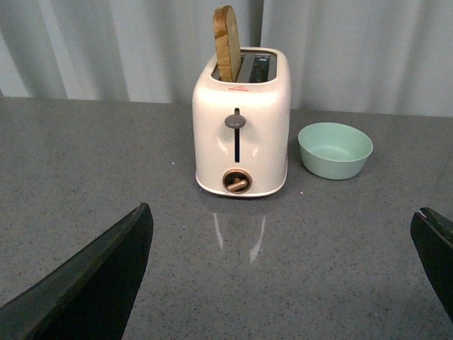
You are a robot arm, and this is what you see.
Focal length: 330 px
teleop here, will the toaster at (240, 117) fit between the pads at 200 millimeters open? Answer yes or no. Yes
